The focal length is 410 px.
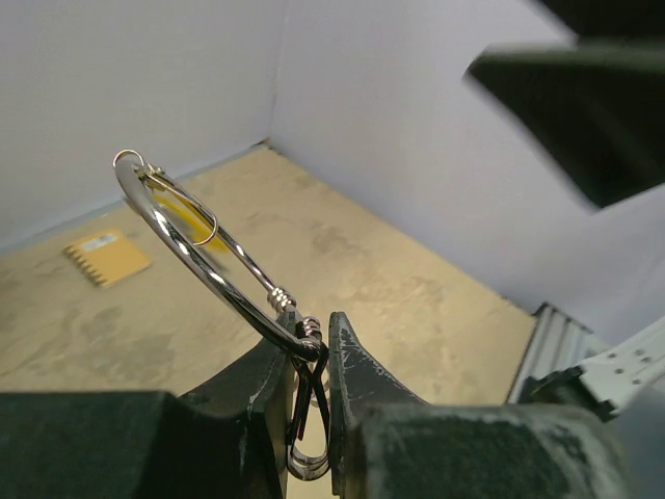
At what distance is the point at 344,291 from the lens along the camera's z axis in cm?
70.3

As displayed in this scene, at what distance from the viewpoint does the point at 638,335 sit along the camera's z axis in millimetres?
463

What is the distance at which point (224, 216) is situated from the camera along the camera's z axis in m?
0.760

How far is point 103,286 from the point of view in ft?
1.921

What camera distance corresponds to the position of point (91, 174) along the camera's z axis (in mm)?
669

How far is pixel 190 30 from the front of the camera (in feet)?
2.204

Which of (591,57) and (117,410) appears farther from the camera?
(591,57)

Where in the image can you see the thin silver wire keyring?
(188, 253)

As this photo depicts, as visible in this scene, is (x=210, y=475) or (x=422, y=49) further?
(x=422, y=49)

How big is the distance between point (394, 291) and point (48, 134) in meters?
0.595

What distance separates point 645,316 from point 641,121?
696mm

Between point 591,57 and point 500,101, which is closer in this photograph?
point 591,57

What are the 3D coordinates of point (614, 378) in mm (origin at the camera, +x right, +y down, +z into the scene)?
(320, 146, 462)

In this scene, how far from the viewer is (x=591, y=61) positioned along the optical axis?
0.136 metres

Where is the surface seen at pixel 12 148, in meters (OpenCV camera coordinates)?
(-0.448, -0.145, 0.551)

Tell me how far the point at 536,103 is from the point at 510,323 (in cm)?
66.9

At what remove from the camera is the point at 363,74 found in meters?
0.788

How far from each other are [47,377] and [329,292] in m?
0.406
